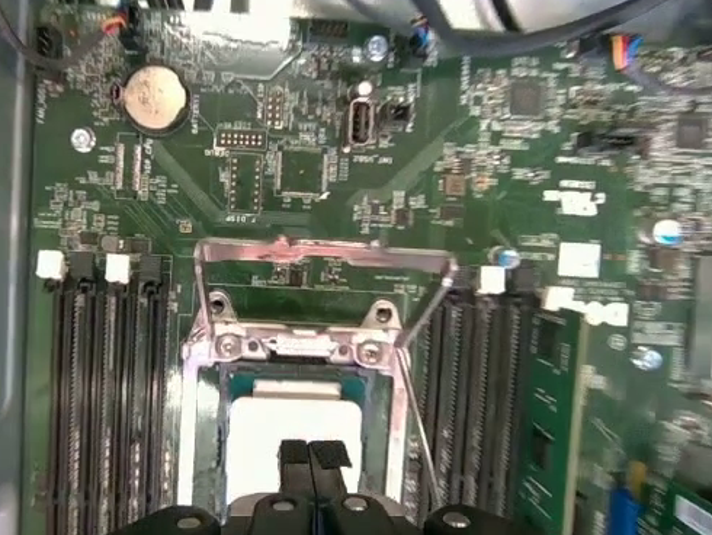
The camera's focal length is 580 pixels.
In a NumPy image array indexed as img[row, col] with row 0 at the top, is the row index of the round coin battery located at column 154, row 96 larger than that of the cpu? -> No.
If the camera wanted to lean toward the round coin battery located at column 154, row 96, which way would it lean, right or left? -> Left.
